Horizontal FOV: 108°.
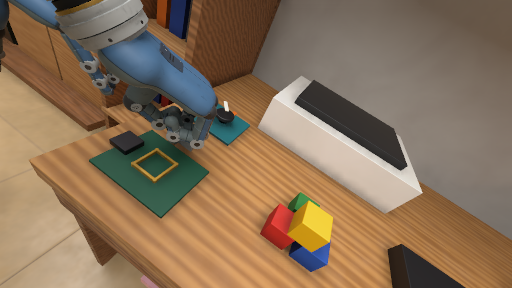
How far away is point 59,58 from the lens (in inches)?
50.26

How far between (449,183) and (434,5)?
0.93 meters

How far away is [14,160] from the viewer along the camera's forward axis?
0.99 m

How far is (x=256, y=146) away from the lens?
0.58m

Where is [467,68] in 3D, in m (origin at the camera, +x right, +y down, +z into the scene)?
(0.936, -0.334, 0.823)

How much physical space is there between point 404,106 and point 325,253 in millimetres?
998

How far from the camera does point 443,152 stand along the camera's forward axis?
3.309 ft

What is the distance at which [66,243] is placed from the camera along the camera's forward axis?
0.85 meters

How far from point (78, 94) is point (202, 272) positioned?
1728mm

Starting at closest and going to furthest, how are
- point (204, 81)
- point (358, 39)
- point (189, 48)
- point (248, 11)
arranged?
1. point (204, 81)
2. point (189, 48)
3. point (248, 11)
4. point (358, 39)

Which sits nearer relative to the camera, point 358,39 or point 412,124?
point 358,39

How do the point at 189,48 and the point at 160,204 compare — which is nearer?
the point at 160,204

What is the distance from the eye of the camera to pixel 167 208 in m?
0.34

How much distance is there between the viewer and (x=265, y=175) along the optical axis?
0.51 m

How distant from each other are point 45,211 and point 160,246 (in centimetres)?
105.5

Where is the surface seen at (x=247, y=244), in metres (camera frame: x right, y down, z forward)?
(-0.017, 0.196, 0.364)

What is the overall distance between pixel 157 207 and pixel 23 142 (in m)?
1.37

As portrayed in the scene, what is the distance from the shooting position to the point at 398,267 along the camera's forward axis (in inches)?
17.22

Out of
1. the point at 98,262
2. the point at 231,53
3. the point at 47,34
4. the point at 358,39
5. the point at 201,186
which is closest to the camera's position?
the point at 201,186

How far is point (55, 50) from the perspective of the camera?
1251 mm

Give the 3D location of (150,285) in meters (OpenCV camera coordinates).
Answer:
(-0.387, 0.518, 0.682)

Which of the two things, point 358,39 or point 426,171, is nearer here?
point 358,39

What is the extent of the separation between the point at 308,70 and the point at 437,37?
565mm
